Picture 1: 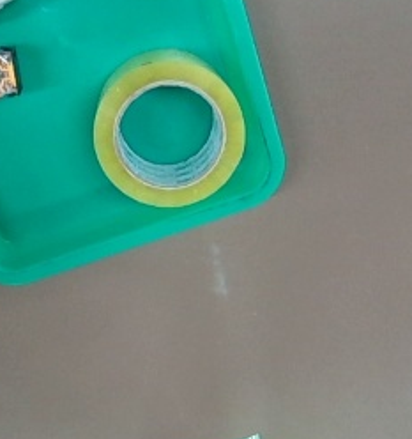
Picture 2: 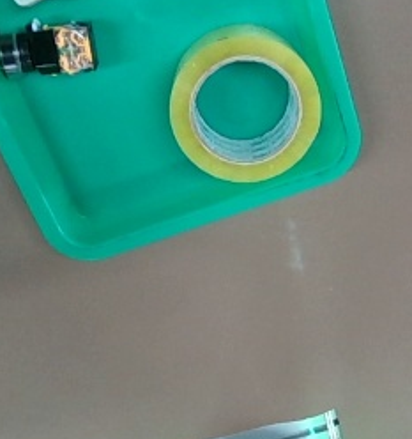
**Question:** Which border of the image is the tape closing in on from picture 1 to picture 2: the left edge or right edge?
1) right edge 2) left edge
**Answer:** 1

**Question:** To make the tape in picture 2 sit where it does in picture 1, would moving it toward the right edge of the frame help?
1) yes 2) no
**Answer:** 2

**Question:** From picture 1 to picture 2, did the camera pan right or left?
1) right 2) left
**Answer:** 2

